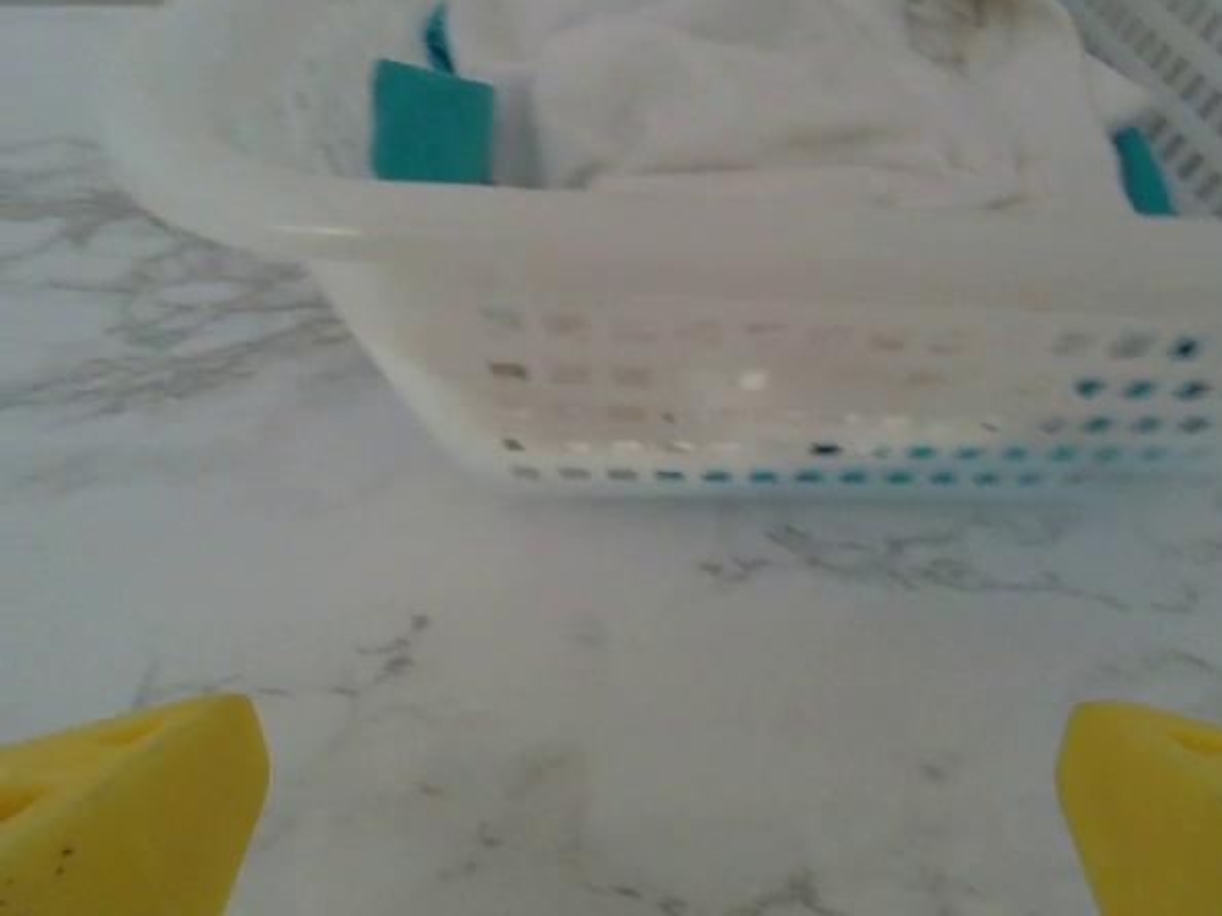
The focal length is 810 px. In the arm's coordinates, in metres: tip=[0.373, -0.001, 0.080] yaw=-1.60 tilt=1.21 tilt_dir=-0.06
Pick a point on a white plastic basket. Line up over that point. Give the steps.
White plastic basket: pixel (822, 393)
Spot straight below the gripper: (640, 902)
Gap right in the image: about 0.030 m
Gap up in the image: about 0.070 m
Image right, in the arm's axes = (cos(yaw), sin(yaw)) = (cos(-1.60), sin(-1.60)) = (-0.029, -1.000)
Image up, in the arm's axes = (-sin(yaw), cos(yaw)) = (1.000, -0.029)
Move = gap right * image right + gap up * image up = 0.030 * (-0.029, -1.000) + 0.070 * (1.000, -0.029) = (0.069, -0.032) m
Goal = tip + move = (0.373, -0.001) + (0.069, -0.032) = (0.442, -0.033) m
Distance to move = sqrt(0.069^2 + (-0.032)^2) = 0.076 m
Already lined up (within 0.02 m)? 0.076 >= 0.02, so no
